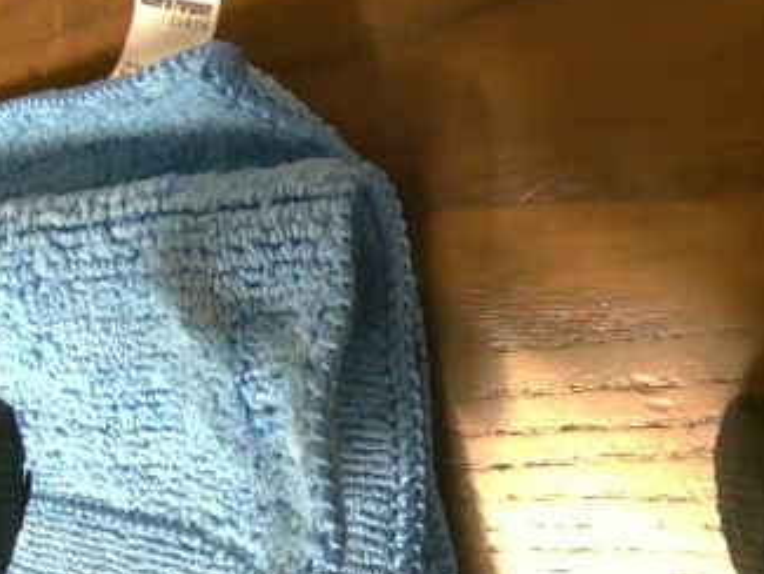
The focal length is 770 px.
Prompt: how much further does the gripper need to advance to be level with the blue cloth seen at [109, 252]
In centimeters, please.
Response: The blue cloth seen at [109, 252]: 3.4 cm.

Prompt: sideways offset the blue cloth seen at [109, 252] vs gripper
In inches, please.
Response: That's 1.6 in to the left.

